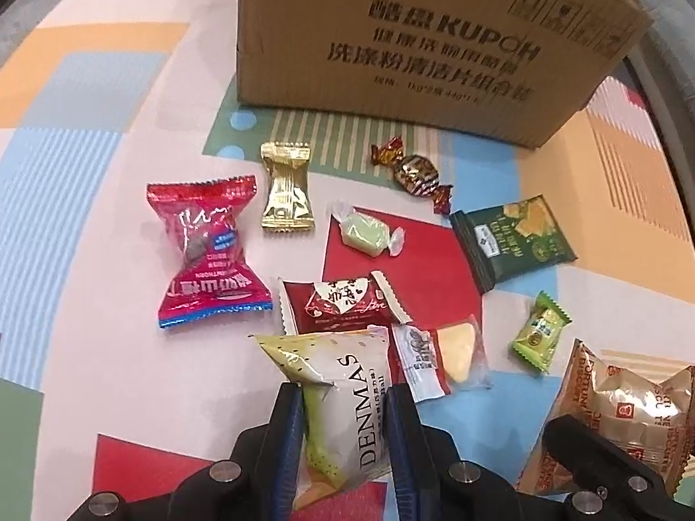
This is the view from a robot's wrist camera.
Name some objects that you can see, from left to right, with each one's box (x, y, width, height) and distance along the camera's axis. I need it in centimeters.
pink snack packet: [147, 175, 126, 153]; 18.5 cm
gold wrapped candy: [260, 141, 55, 91]; 22.3 cm
dark red candy packet: [279, 271, 133, 64]; 20.0 cm
pale green wrapped candy: [331, 202, 73, 56]; 22.4 cm
brown twist-wrapped candy: [372, 136, 81, 80]; 23.5 cm
green snack packet: [450, 195, 127, 98]; 23.7 cm
green snack packet: [511, 291, 60, 81]; 22.3 cm

